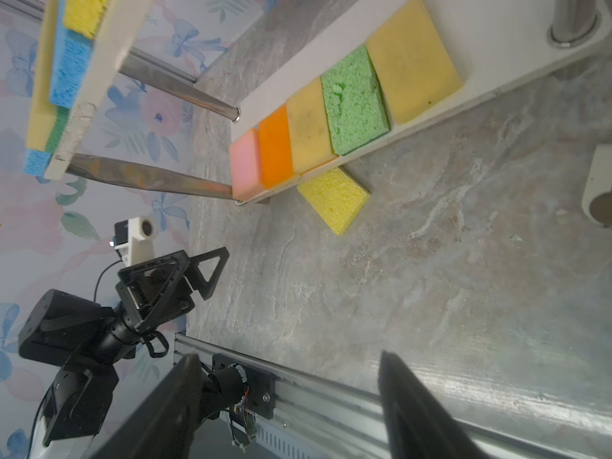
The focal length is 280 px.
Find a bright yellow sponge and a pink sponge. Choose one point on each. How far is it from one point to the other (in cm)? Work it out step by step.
Bright yellow sponge: pixel (336, 196), depth ≈ 44.2 cm
Pink sponge: pixel (245, 149), depth ≈ 49.3 cm
Offset across the image ≈ 17.2 cm
Depth offset = 49.3 - 44.2 = 5.1 cm
Straight-line distance = √(offset across the image² + depth offset²) = √(17.2² + 5.1²) = 17.9 cm
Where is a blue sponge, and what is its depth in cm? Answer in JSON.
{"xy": [73, 45], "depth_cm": 18.4}
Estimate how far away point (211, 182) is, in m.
0.493
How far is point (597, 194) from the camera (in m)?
0.243
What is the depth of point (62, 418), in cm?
32.8
